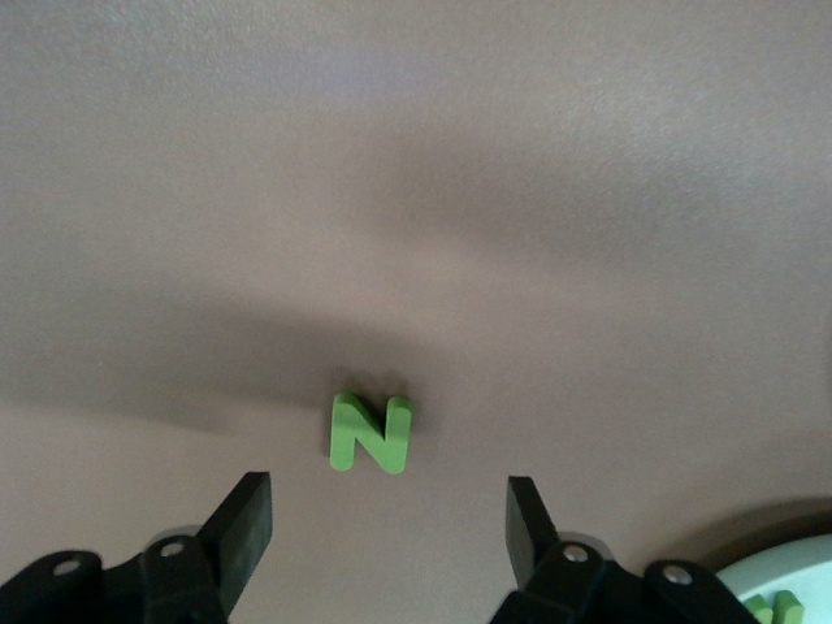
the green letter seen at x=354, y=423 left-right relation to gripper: left
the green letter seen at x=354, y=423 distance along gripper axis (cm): 2.7
